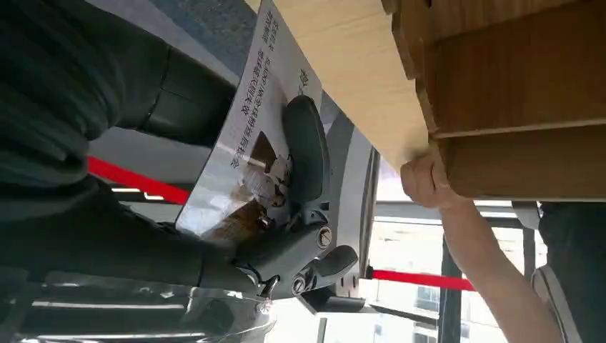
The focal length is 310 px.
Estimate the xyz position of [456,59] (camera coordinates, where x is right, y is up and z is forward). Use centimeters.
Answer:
(6.8, 5.1, 13.6)

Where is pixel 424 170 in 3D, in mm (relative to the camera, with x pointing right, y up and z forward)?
(159, 4, 406)

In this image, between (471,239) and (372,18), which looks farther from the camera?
(471,239)

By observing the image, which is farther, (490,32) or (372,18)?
(372,18)

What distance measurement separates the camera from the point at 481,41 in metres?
0.133

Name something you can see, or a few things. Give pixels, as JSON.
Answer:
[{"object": "card", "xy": [246, 161]}]

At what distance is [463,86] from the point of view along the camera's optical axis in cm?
12.9

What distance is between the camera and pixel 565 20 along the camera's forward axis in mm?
116

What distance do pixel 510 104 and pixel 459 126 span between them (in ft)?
0.061

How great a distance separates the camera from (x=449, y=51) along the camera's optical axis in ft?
0.458

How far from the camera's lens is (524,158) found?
0.128 m

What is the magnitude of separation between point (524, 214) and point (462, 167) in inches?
32.51

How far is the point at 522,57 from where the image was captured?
0.120 m

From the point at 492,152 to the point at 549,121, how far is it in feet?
0.105

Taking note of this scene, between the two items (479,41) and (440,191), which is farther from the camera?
(440,191)

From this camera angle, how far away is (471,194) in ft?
0.446

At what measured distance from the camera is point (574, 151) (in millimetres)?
119

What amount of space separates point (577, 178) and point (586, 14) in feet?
0.198
